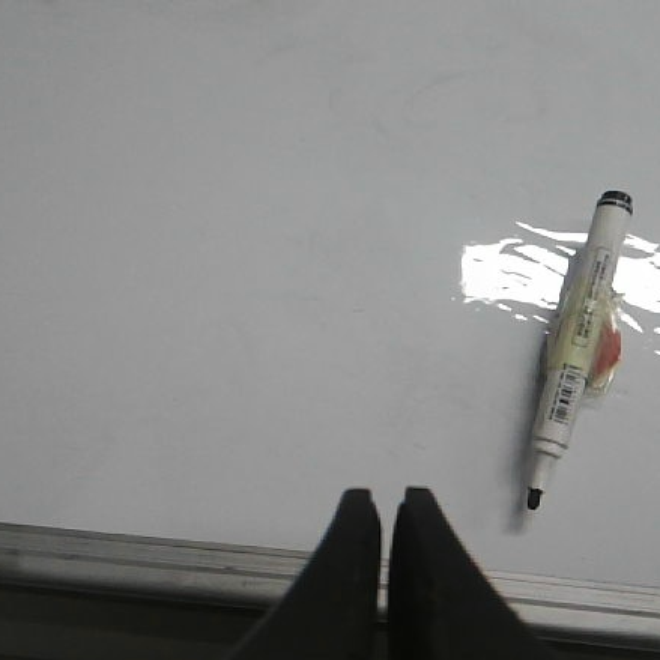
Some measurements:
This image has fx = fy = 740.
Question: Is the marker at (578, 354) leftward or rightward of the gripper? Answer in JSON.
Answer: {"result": "right"}

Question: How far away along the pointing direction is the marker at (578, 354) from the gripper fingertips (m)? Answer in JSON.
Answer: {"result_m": 0.177}

